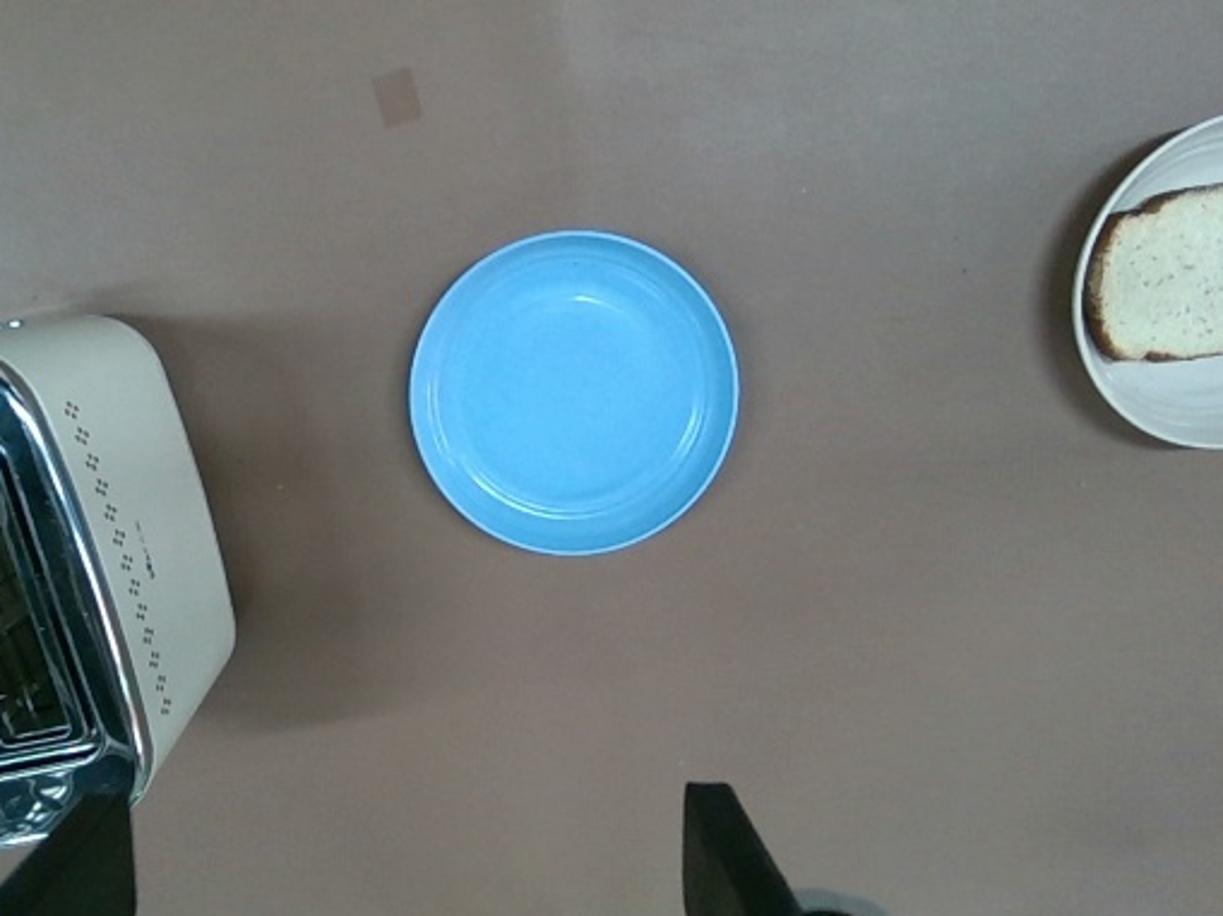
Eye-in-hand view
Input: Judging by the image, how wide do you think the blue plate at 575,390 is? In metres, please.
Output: Roughly 0.202 metres.
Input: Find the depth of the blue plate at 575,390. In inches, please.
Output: I'd say 22.8 inches.
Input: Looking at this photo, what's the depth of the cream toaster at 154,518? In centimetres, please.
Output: It's roughly 50.2 centimetres from the lens.
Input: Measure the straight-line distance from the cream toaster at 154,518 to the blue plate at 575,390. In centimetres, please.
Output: Approximately 25.8 centimetres.
